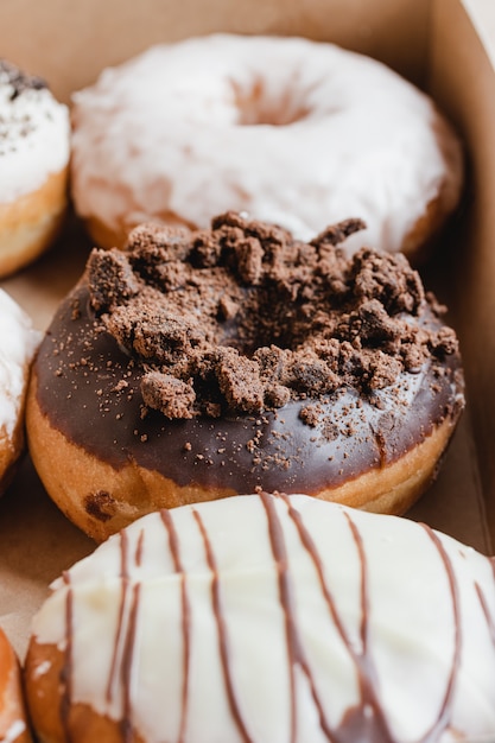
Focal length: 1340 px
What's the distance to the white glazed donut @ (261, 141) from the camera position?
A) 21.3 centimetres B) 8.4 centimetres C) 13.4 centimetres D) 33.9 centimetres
D

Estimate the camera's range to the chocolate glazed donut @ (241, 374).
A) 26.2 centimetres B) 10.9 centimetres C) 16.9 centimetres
A

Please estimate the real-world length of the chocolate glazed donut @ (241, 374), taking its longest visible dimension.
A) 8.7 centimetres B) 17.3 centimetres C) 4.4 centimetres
A

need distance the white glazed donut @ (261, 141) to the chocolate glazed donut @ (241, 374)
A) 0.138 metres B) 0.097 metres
B

